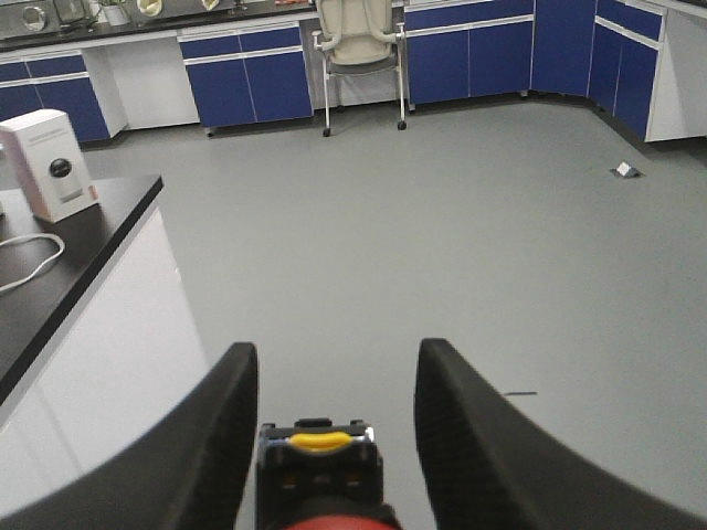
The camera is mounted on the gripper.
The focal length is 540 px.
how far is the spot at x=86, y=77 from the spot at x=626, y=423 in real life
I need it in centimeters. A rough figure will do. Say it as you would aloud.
Three hundred sixty-seven centimetres.
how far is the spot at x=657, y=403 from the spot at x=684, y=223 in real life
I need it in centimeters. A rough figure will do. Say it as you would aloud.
One hundred one centimetres.
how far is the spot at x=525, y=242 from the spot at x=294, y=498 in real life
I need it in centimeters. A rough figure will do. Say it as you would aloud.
Two hundred seventeen centimetres.
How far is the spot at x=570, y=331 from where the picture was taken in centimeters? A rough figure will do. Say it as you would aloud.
One hundred sixty-eight centimetres.
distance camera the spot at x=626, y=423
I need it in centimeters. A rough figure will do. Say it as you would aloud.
One hundred thirty-seven centimetres.
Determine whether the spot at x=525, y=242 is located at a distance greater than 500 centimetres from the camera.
No.
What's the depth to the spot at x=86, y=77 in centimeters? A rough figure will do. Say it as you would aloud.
Three hundred sixty-eight centimetres.
